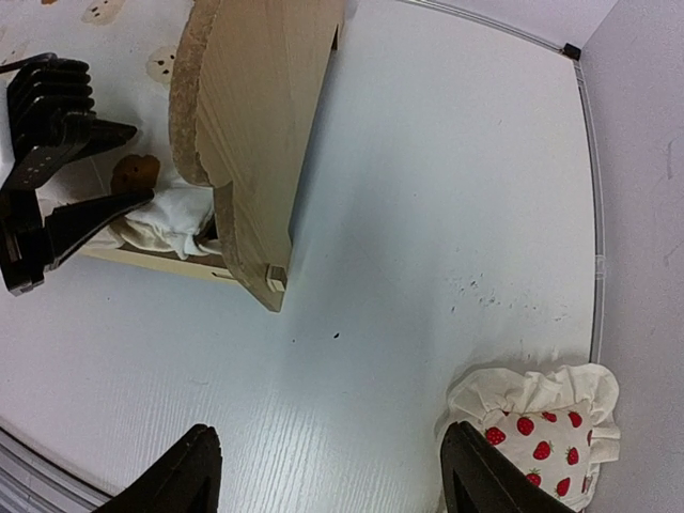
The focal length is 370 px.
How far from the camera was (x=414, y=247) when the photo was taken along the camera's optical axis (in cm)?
34.6

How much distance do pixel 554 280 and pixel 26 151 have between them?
424mm

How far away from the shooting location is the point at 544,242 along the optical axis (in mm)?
356

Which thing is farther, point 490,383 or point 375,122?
point 375,122

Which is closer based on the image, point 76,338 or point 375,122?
point 76,338

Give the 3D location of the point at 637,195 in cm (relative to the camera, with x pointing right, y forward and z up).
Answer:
(35.1, 32.2, 7.2)

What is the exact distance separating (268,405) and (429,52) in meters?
0.455

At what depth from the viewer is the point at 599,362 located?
1.058ft

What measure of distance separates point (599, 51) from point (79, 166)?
67.0 cm

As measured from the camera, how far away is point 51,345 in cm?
29.8

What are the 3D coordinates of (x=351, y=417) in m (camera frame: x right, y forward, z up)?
(0.014, 0.300, -0.140)

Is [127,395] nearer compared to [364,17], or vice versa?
[127,395]

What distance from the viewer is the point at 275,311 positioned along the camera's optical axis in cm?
31.5

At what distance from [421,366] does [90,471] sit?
0.345m

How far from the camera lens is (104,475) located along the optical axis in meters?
0.267

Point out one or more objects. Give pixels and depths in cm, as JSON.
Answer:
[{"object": "headboard", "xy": [262, 118], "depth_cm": 16.6}]

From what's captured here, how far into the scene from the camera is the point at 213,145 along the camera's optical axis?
0.119 metres

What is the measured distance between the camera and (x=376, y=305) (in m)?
0.329
